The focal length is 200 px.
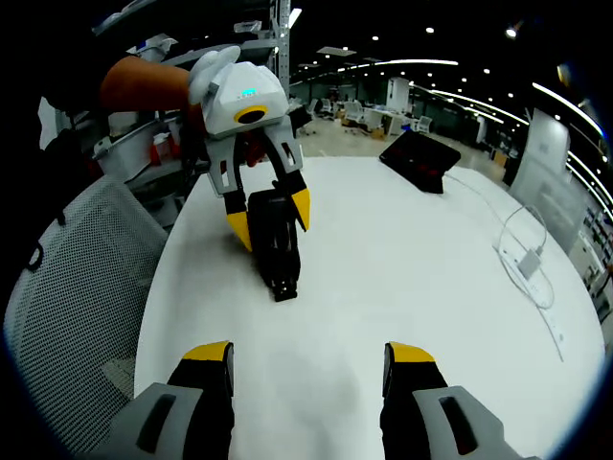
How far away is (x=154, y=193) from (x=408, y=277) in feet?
5.595

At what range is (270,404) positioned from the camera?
0.127 m

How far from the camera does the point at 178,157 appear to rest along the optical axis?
101.3cm

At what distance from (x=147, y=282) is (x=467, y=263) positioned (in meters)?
0.501

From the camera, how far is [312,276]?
23.1cm

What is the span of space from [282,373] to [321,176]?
0.385 m

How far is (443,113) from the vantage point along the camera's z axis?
343.3 centimetres

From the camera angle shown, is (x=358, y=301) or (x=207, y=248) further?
(x=207, y=248)

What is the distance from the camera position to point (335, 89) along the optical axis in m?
4.100

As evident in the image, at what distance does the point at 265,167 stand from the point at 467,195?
1.917 feet

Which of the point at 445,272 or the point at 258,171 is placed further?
the point at 258,171

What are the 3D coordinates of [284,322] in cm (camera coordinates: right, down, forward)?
(-2.4, 7.7, 18.8)

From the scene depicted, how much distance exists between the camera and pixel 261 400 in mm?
130

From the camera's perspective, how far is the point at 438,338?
0.168 metres

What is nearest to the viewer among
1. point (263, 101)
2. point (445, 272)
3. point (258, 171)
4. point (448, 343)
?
point (263, 101)

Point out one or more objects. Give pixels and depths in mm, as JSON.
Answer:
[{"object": "tape measure", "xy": [275, 241], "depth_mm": 193}]

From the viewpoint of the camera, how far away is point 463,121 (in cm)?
322.0

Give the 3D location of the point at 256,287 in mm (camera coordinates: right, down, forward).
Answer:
(-59, 48, 217)
